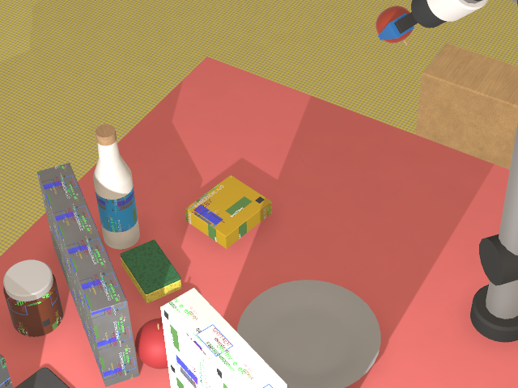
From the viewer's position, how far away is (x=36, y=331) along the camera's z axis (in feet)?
5.396

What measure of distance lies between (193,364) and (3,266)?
21.48 inches

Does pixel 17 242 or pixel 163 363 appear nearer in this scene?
pixel 163 363

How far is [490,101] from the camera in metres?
3.009

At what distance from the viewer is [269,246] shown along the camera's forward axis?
5.850 ft

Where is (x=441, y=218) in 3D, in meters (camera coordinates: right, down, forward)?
(0.302, 0.041, 1.821)

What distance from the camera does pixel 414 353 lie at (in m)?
1.627

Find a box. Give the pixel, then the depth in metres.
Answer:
[89,275], 1.519 metres

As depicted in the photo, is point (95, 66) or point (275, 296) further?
point (95, 66)

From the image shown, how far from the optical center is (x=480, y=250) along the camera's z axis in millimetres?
1582

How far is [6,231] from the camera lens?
10.229ft

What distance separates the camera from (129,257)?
5.691 ft

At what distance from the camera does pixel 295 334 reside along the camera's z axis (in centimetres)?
165.1

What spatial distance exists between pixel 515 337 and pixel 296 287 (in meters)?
0.337

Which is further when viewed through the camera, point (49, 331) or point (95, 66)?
point (95, 66)

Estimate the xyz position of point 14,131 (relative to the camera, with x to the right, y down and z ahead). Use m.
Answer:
(-0.759, -0.195, 3.421)

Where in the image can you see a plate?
(312, 333)

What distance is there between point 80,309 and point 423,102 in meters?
1.739

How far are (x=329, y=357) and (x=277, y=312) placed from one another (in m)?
0.113
